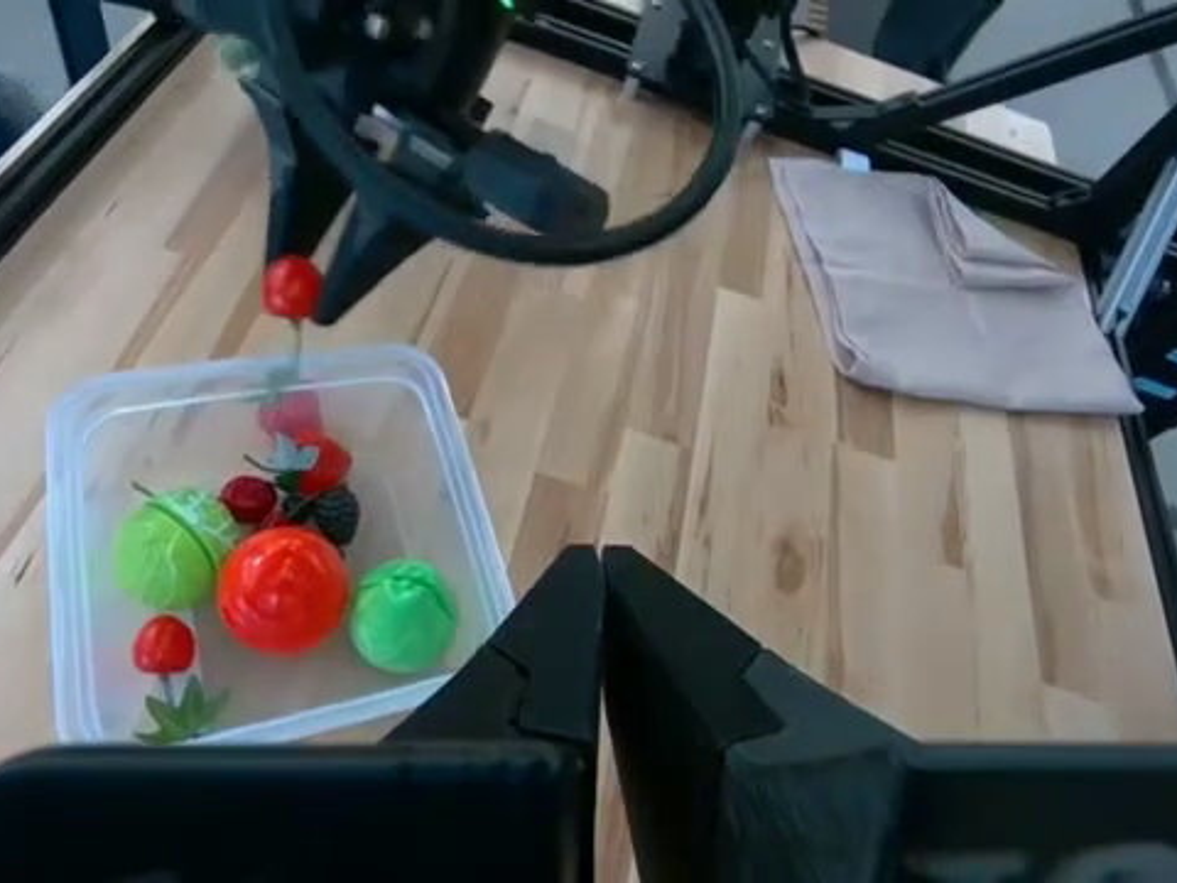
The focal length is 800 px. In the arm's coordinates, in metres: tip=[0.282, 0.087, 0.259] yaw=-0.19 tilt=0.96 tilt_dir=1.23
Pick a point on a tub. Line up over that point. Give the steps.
Tub: at (486, 562)
Going straight down, the gripper lands at: (429, 852)
Offset right in the picture ≈ 0.017 m
Offset up in the picture ≈ 0.130 m
Picture right, in the arm's axes = (cos(yaw), sin(yaw)) = (cos(-0.19), sin(-0.19)) = (0.982, -0.189)
Picture up, in the arm's axes = (-sin(yaw), cos(yaw)) = (0.189, 0.982)
Move = offset right · picture right + offset up · picture up = 0.017 · (0.982, -0.189) + 0.130 · (0.189, 0.982) = (0.041, 0.124) m
Target = tip + move = (0.282, 0.087) + (0.041, 0.124) = (0.323, 0.211) m
Length of the move = √(0.041² + 0.124²) = 0.131 m
Lined up before the move (within 0.02 m)? 0.131 ≥ 0.02, so no
